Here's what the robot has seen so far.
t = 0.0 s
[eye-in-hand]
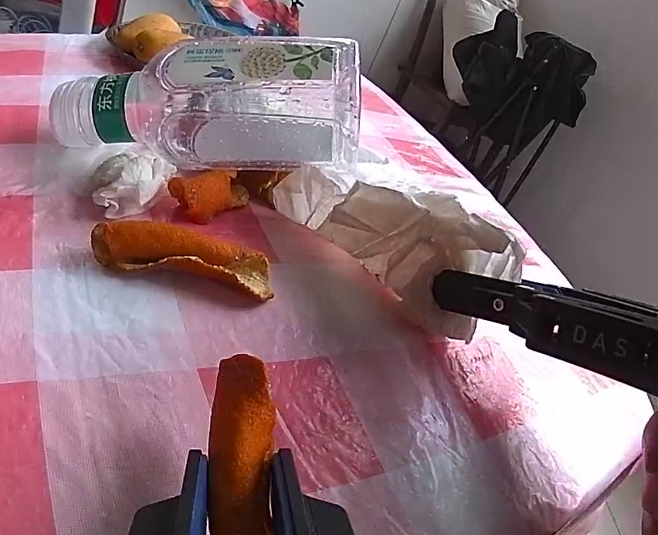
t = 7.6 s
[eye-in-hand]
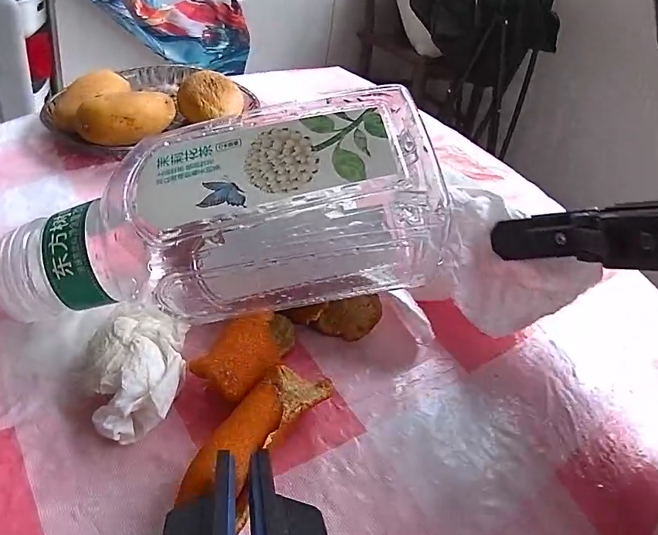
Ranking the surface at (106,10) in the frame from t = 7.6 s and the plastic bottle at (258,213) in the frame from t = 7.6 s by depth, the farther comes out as the surface at (106,10) in the frame from t = 7.6 s.
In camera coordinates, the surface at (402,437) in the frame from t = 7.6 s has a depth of 160 millimetres.
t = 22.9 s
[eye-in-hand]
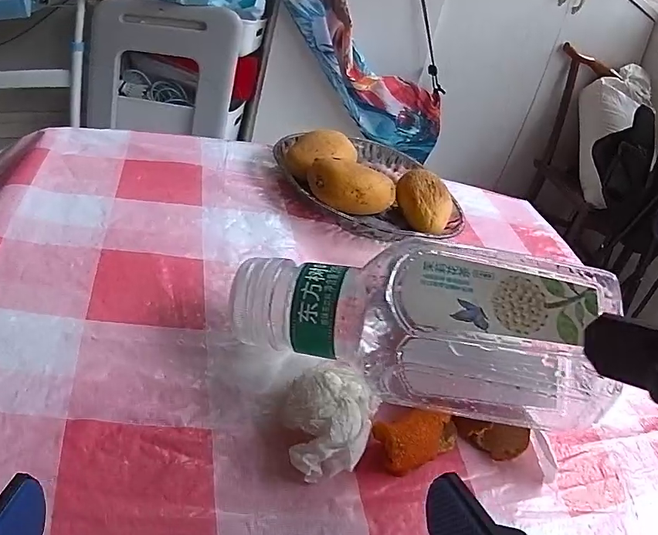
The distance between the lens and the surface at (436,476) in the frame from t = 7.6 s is 150 millimetres.
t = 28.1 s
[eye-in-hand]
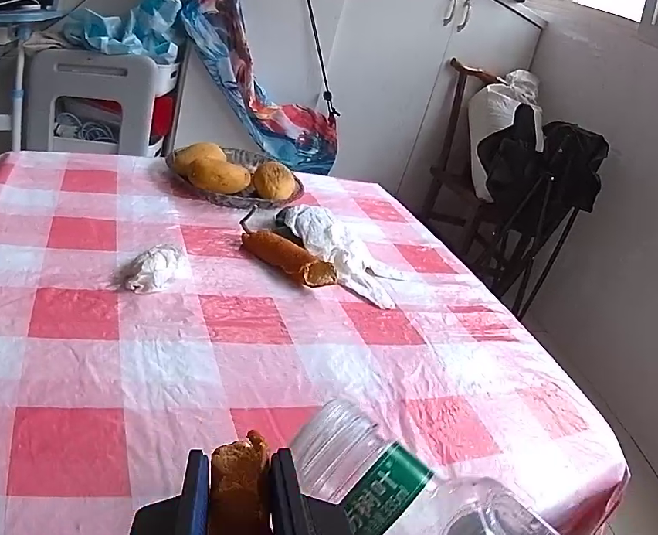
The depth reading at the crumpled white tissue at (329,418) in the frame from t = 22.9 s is 166 millimetres.
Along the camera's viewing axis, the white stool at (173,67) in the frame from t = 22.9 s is 988 millimetres out.
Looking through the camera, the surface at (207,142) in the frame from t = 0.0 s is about 214 millimetres away.
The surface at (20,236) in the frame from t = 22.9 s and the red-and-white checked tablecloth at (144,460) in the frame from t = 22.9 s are 149 millimetres apart.
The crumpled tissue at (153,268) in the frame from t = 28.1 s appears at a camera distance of 306 millimetres.
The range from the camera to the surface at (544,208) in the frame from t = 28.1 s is 1200 millimetres.
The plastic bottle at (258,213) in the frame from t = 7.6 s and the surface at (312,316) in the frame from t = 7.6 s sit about 66 millimetres from each other.
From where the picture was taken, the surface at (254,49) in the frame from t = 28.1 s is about 1198 millimetres away.
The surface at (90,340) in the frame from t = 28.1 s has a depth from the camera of 246 millimetres.
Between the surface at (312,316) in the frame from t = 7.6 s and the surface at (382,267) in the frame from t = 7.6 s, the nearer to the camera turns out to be the surface at (382,267) in the frame from t = 7.6 s.
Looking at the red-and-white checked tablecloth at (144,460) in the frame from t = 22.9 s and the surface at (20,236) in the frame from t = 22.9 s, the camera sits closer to the red-and-white checked tablecloth at (144,460) in the frame from t = 22.9 s.
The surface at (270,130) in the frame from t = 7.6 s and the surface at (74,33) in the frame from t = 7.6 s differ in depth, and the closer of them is the surface at (270,130) in the frame from t = 7.6 s.
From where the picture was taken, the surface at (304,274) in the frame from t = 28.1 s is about 368 millimetres away.
